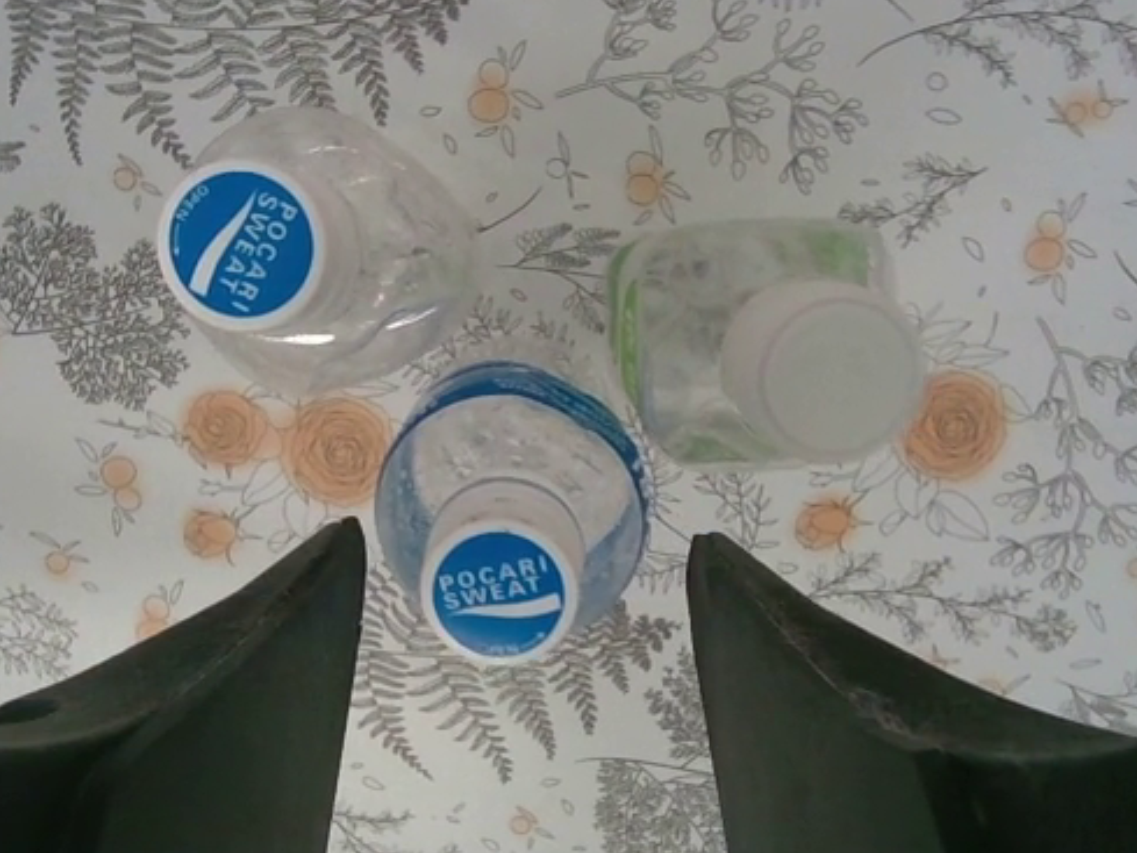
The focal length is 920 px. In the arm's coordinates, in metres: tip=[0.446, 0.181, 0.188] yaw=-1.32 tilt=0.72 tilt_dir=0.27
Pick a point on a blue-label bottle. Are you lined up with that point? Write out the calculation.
Blue-label bottle: pixel (591, 459)
Going straight down, the gripper lands at: (528, 523)
Offset right in the image ~ 0.012 m
Offset up in the image ~ 0.006 m
Image right, in the arm's axes = (cos(yaw), sin(yaw)) = (cos(-1.32), sin(-1.32)) = (0.248, -0.969)
Image up, in the arm's axes = (-sin(yaw), cos(yaw)) = (0.969, 0.248)
Move = offset right * image right + offset up * image up = 0.012 * (0.248, -0.969) + 0.006 * (0.969, 0.248) = (0.009, -0.010) m
Goal = tip + move = (0.446, 0.181) + (0.009, -0.010) = (0.455, 0.171) m
Distance to move = sqrt(0.009**2 + (-0.010)**2) = 0.013 m
Lined up (within 0.02 m)? 0.013 < 0.02, so yes
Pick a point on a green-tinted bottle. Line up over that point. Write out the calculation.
Green-tinted bottle: pixel (696, 340)
Going straight down, the gripper lands at: (528, 523)
Offset right in the image ~ 0.034 m
Offset up in the image ~ 0.031 m
Image right, in the arm's axes = (cos(yaw), sin(yaw)) = (cos(-1.32), sin(-1.32)) = (0.248, -0.969)
Image up, in the arm's axes = (-sin(yaw), cos(yaw)) = (0.969, 0.248)
Move = offset right * image right + offset up * image up = 0.034 * (0.248, -0.969) + 0.031 * (0.969, 0.248) = (0.038, -0.025) m
Goal = tip + move = (0.446, 0.181) + (0.038, -0.025) = (0.484, 0.156) m
Distance to move = sqrt(0.038**2 + (-0.025)**2) = 0.045 m
Lined up already (within 0.02 m)? 0.045 >= 0.02, so no
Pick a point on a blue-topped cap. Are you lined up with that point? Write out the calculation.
Blue-topped cap: pixel (240, 245)
Going straight down, the gripper lands at: (528, 523)
Offset right in the image ~ -0.048 m
Offset up in the image ~ 0.049 m
Image right, in the arm's axes = (cos(yaw), sin(yaw)) = (cos(-1.32), sin(-1.32)) = (0.248, -0.969)
Image up, in the arm's axes = (-sin(yaw), cos(yaw)) = (0.969, 0.248)
Move = offset right * image right + offset up * image up = -0.048 * (0.248, -0.969) + 0.049 * (0.969, 0.248) = (0.036, 0.059) m
Goal = tip + move = (0.446, 0.181) + (0.036, 0.059) = (0.482, 0.240) m
Distance to move = sqrt(0.036**2 + 0.059**2) = 0.069 m
Lined up (within 0.02 m)? 0.069 >= 0.02, so no
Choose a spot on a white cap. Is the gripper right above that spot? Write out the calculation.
White cap: pixel (817, 370)
Going straight down, the gripper lands at: (528, 523)
Offset right in the image ~ 0.049 m
Offset up in the image ~ 0.028 m
Image right, in the arm's axes = (cos(yaw), sin(yaw)) = (cos(-1.32), sin(-1.32)) = (0.248, -0.969)
Image up, in the arm's axes = (-sin(yaw), cos(yaw)) = (0.969, 0.248)
Move = offset right * image right + offset up * image up = 0.049 * (0.248, -0.969) + 0.028 * (0.969, 0.248) = (0.039, -0.041) m
Goal = tip + move = (0.446, 0.181) + (0.039, -0.041) = (0.485, 0.140) m
Distance to move = sqrt(0.039**2 + (-0.041)**2) = 0.057 m
Lined up (within 0.02 m)? 0.057 >= 0.02, so no
